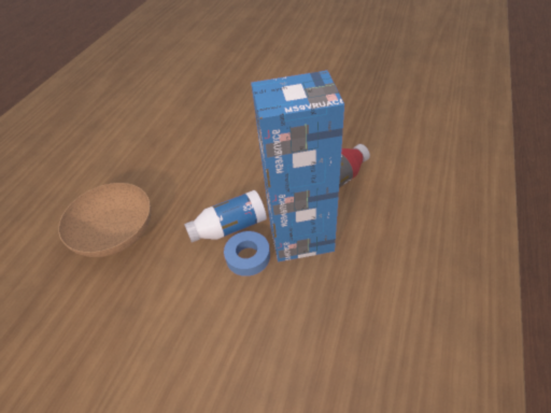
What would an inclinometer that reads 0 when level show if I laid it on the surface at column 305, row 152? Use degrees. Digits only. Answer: 90
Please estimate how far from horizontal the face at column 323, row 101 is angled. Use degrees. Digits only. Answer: 2
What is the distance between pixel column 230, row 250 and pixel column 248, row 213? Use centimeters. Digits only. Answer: 6.0
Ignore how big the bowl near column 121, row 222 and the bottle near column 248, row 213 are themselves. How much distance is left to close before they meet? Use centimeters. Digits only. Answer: 5.5
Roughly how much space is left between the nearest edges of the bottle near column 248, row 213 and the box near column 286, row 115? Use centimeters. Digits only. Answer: 0.6
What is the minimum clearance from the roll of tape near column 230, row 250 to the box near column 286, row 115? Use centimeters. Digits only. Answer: 0.9
